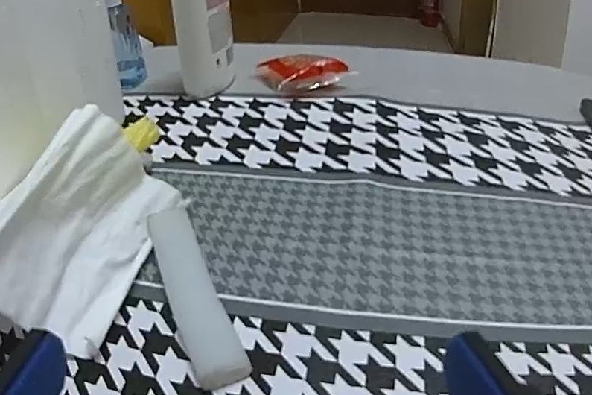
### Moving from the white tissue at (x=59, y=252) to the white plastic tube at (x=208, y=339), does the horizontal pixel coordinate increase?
yes

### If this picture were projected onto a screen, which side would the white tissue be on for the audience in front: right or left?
left

